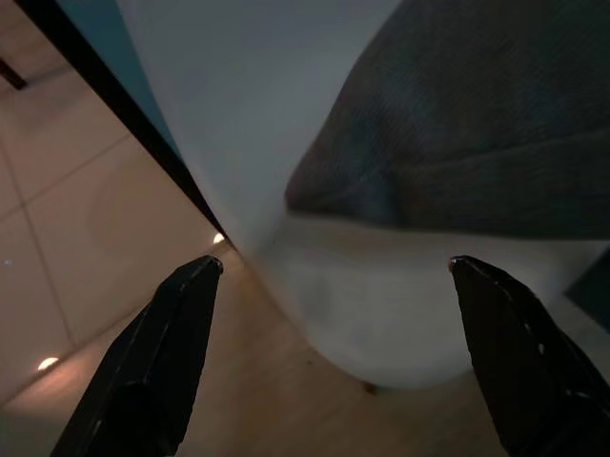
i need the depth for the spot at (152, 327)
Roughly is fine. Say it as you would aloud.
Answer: Three inches.
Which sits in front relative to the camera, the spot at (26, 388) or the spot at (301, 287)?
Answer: The spot at (301, 287).
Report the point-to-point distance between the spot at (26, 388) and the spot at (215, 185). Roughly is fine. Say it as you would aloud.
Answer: Thirty-one inches.
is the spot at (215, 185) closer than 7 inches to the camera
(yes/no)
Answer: No.
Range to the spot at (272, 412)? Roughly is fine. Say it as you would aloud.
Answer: Thirty-one inches.
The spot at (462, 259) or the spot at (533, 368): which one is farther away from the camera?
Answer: The spot at (462, 259).
